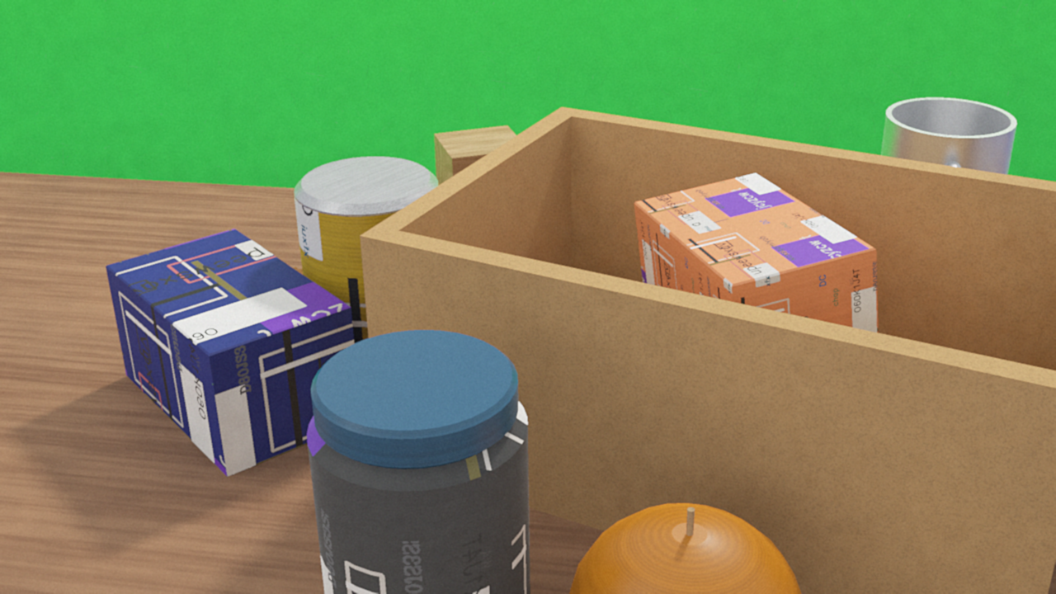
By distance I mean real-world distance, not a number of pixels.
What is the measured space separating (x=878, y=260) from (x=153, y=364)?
1.234 feet

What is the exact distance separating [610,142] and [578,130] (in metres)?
0.020

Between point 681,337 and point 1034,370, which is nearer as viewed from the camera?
point 1034,370

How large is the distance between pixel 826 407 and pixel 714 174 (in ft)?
0.722

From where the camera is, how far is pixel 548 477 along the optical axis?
541 millimetres

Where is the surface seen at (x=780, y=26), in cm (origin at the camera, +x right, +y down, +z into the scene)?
(21.3, -22.9, 102.3)

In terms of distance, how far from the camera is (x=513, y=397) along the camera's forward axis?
1.335 feet

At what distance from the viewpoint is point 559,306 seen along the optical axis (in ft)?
1.637

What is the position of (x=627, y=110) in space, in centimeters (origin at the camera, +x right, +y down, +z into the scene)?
(8.9, -16.7, 108.0)

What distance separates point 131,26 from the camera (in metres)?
1.127

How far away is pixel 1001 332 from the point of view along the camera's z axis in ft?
2.004

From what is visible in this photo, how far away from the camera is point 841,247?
0.514 meters

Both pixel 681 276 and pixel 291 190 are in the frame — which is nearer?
pixel 681 276

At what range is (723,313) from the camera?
0.465m

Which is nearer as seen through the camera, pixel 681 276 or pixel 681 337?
pixel 681 337

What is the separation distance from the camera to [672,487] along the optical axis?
51.0 centimetres

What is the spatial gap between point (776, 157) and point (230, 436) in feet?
1.012
